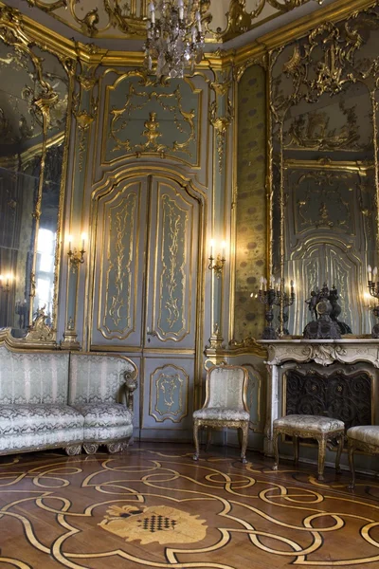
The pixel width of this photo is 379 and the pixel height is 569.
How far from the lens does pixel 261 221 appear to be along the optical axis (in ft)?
18.6

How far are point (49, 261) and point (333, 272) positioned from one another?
3.02m

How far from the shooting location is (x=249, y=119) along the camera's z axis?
5992 millimetres

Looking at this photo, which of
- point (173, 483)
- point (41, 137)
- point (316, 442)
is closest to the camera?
point (173, 483)

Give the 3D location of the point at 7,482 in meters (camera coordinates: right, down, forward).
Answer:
(-1.27, 1.38, 3.61)

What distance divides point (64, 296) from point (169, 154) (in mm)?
2051

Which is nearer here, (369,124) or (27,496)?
(27,496)

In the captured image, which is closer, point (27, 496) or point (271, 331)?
point (27, 496)

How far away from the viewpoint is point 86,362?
534 cm

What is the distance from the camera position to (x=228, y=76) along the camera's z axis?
6.21 m

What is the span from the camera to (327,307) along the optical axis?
4.77 meters

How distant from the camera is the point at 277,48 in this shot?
5.82 meters

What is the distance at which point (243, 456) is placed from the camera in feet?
15.1

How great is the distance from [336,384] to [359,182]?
6.26 ft

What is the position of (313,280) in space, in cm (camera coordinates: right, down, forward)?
(121, -4, 504)

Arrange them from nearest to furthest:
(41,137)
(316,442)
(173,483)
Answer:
1. (173,483)
2. (316,442)
3. (41,137)

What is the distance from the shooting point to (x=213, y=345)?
568 cm

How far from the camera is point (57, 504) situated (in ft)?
10.1

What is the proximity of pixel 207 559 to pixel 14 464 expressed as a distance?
2456 mm

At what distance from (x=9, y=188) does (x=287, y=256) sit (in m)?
2.98

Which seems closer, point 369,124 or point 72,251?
point 369,124

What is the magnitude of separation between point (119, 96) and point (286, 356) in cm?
368

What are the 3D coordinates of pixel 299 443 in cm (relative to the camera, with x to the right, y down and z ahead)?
(103, 148, 482)
